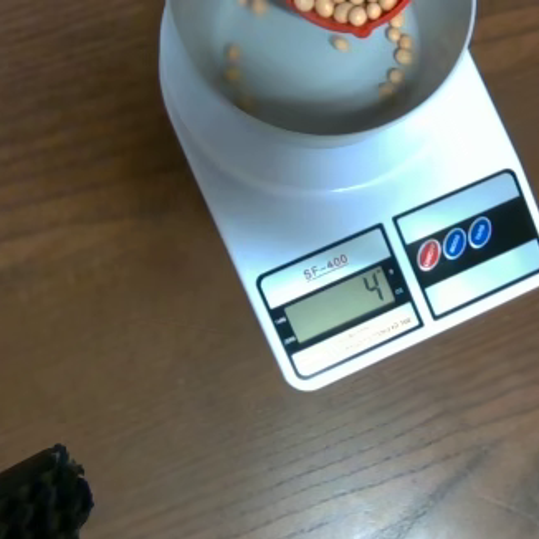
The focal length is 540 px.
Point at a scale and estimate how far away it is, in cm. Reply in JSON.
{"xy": [359, 215], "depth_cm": 26.2}
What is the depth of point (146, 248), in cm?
27.4
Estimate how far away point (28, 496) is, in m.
0.08
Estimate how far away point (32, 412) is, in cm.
26.4
